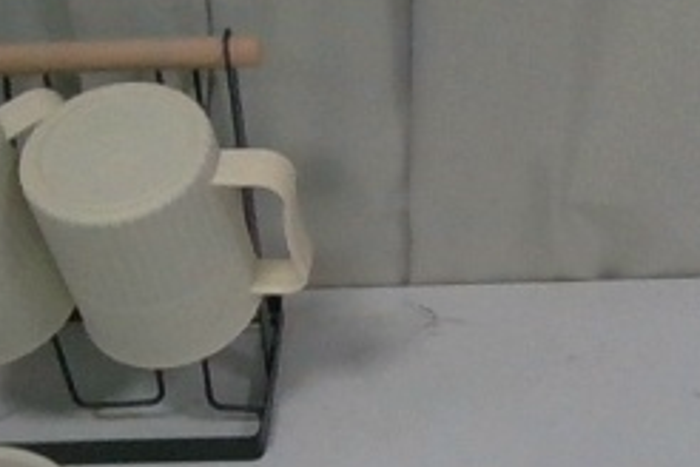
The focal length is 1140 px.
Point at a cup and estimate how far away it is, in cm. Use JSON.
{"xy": [129, 175], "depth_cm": 42.5}
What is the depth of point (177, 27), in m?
0.54
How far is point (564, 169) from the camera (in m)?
0.59
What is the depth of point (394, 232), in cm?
62.0
